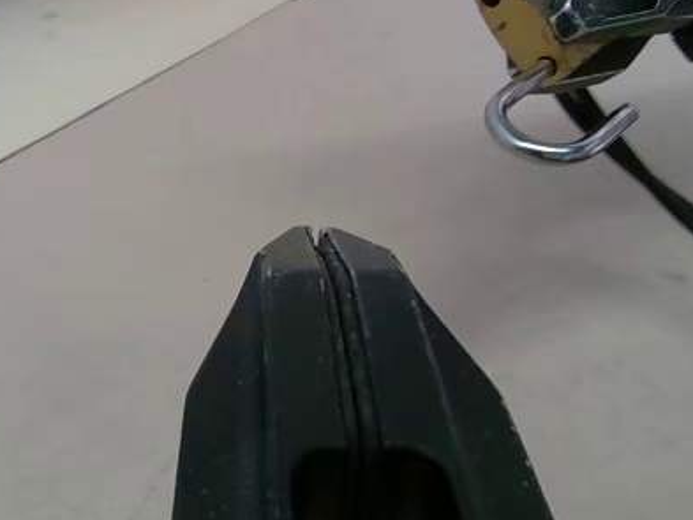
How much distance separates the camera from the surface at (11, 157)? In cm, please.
29.9 centimetres.
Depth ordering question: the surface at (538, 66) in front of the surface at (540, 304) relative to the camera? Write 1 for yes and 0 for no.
1
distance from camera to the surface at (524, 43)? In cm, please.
Its depth is about 13.8 centimetres.
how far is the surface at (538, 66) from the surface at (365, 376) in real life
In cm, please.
Estimated: 9.5 centimetres.
